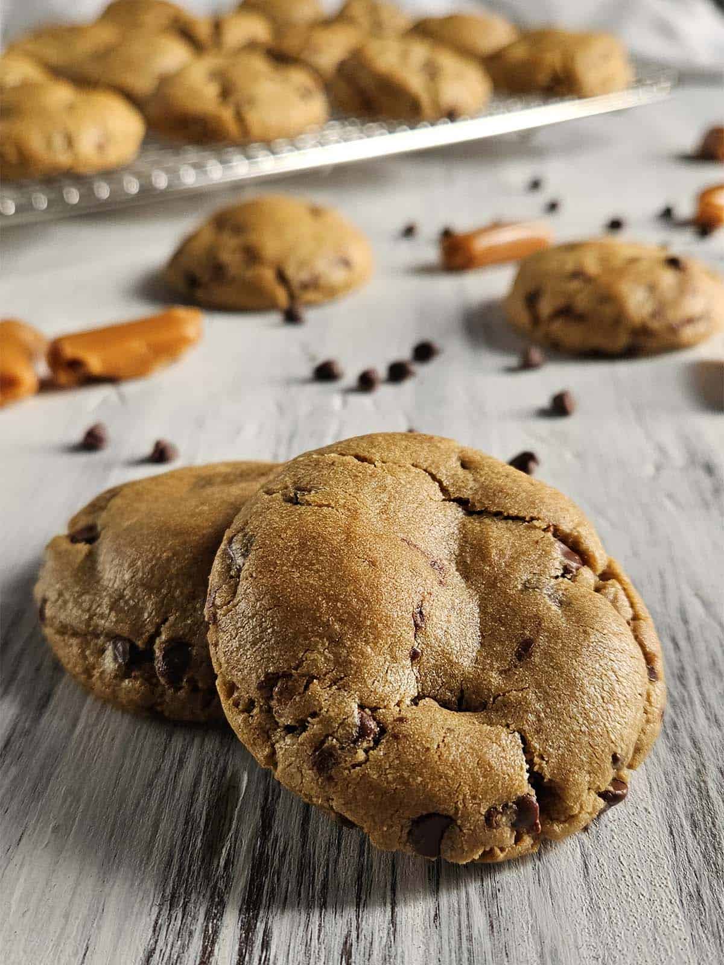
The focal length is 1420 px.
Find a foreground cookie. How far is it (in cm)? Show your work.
Position in the image: (431, 649)
Edge pixels: (238, 518), (627, 777)
Span in the image = √((627 − 238)² + (777 − 518)²) = 467 px
Actual span ≈ 7.0 cm
Depth = focal length × actual span ÷ span in the image = 1420 × 7.0 ÷ 467 = 21.3 cm
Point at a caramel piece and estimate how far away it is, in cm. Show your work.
Position in the image: (125, 348)
Edge pixels: (51, 368), (200, 325)
Span in the image = √((200 − 51)² + (368 − 325)²) = 155 px
Actual span ≈ 3.6 cm
Depth = focal length × actual span ÷ span in the image = 1420 × 3.6 ÷ 155 = 33.0 cm
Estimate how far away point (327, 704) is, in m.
0.21
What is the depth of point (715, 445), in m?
0.30
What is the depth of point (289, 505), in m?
0.23
